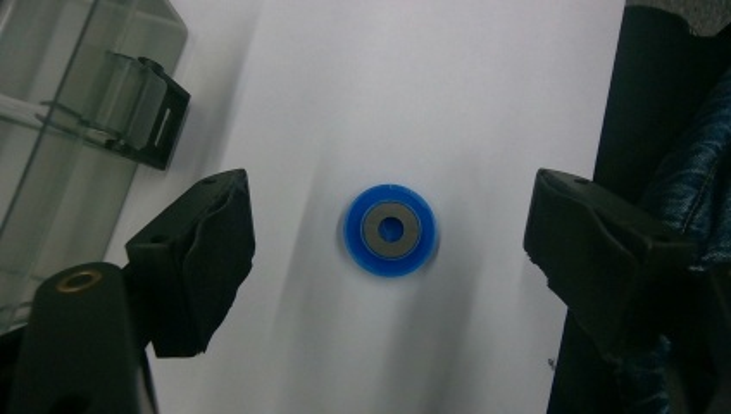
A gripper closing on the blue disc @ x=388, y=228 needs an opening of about 29 mm.
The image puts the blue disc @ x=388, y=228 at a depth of 120 mm.
